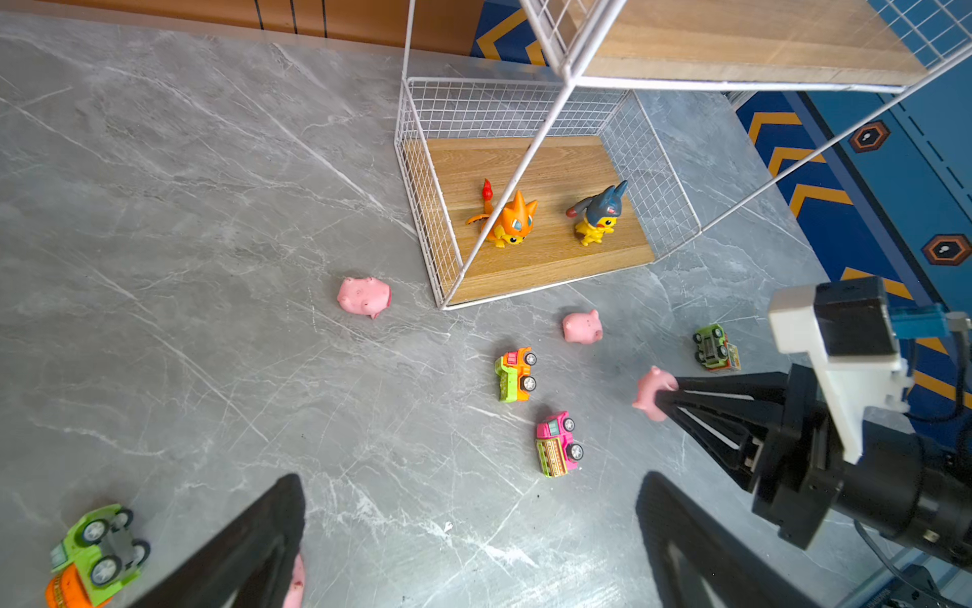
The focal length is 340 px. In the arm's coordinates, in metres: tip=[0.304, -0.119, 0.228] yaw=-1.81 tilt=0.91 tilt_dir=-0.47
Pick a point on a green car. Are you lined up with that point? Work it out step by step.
Green car: at (99, 545)
Spot straight below the gripper: (394, 471)
Offset right in the picture ≈ -0.170 m
Offset up in the picture ≈ -0.034 m
Picture right, in the arm's axes = (cos(yaw), sin(yaw)) = (cos(-1.81), sin(-1.81)) = (-0.237, -0.972)
Picture up, in the arm's axes = (-sin(yaw), cos(yaw)) = (0.972, -0.237)
Move = offset right × picture right + offset up × picture up = -0.170 × (-0.237, -0.972) + (-0.034) × (0.972, -0.237) = (0.007, 0.173) m
Target = tip + move = (0.304, -0.119) + (0.007, 0.173) = (0.311, 0.054) m
Length of the move = √(0.007² + 0.173²) = 0.173 m
Lined up (within 0.02 m)? 0.173 ≥ 0.02, so no
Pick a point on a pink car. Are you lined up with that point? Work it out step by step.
Pink car: at (558, 450)
Spot straight below the gripper: (394, 471)
Offset right in the picture ≈ 0.140 m
Offset up in the picture ≈ 0.014 m
Picture right, in the arm's axes = (cos(yaw), sin(yaw)) = (cos(-1.81), sin(-1.81)) = (-0.237, -0.972)
Picture up, in the arm's axes = (-sin(yaw), cos(yaw)) = (0.972, -0.237)
Move = offset right × picture right + offset up × picture up = 0.140 × (-0.237, -0.972) + 0.014 × (0.972, -0.237) = (-0.020, -0.139) m
Target = tip + move = (0.304, -0.119) + (-0.020, -0.139) = (0.284, -0.258) m
Length of the move = √((-0.020)² + (-0.139)²) = 0.140 m
Lined up (within 0.02 m)? 0.140 ≥ 0.02, so no
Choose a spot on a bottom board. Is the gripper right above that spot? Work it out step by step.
Bottom board: at (572, 169)
Spot straight below the gripper: (394, 471)
Offset right in the picture ≈ 0.201 m
Offset up in the picture ≈ 0.336 m
Picture right, in the arm's axes = (cos(yaw), sin(yaw)) = (cos(-1.81), sin(-1.81)) = (-0.237, -0.972)
Picture up, in the arm's axes = (-sin(yaw), cos(yaw)) = (0.972, -0.237)
Move = offset right × picture right + offset up × picture up = 0.201 × (-0.237, -0.972) + 0.336 × (0.972, -0.237) = (0.279, -0.275) m
Target = tip + move = (0.304, -0.119) + (0.279, -0.275) = (0.583, -0.394) m
Length of the move = √(0.279² + (-0.275)²) = 0.392 m
Lined up (within 0.02 m)? 0.392 ≥ 0.02, so no
